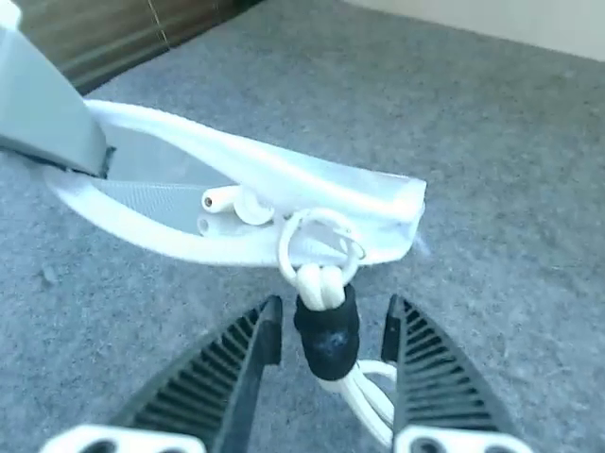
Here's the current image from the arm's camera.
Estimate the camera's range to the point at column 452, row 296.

roughly 249 mm

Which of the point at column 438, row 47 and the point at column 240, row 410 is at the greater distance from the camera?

the point at column 438, row 47

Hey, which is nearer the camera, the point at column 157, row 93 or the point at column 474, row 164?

the point at column 474, row 164

